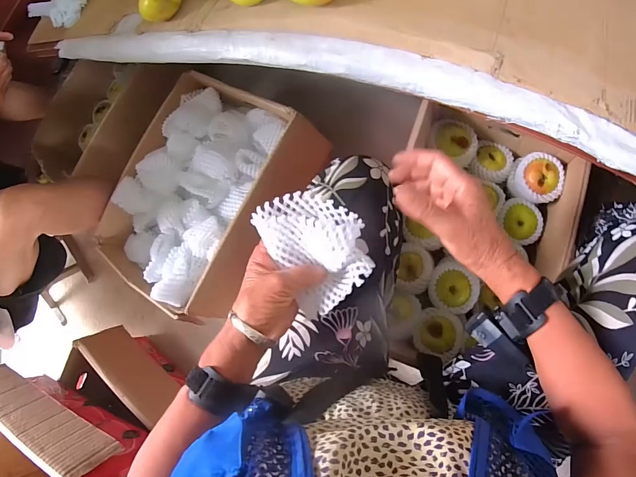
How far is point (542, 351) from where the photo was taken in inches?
11.57

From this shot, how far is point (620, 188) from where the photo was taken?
0.63 m

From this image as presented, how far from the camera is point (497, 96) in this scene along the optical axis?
37.6 centimetres

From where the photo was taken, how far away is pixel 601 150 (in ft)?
1.09

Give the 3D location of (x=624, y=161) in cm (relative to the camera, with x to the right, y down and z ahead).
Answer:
(32.1, -9.4, 32.4)

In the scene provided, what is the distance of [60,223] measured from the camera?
23.84 inches

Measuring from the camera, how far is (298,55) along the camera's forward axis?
0.45 m

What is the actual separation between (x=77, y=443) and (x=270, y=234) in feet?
1.46

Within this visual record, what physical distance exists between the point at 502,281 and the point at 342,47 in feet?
1.04

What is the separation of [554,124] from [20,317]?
102.6cm

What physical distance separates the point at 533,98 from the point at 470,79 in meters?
0.07

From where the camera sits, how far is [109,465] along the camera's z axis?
0.44 metres

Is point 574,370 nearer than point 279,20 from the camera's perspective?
Yes

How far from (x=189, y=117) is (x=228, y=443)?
623mm

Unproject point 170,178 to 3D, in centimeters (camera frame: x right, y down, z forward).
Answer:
(-27.0, -11.3, 68.7)

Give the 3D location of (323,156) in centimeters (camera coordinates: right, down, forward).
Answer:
(0.8, -14.9, 70.9)

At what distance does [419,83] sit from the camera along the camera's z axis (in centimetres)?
40.8

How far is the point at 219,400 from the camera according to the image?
32.5cm

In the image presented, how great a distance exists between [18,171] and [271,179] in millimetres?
875
